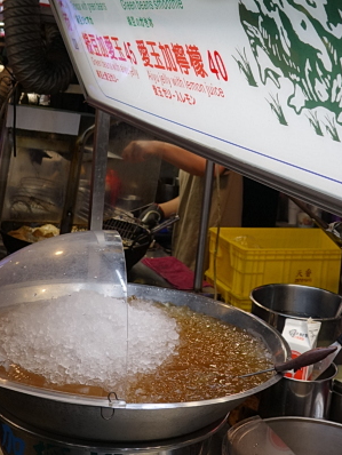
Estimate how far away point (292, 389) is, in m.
1.799
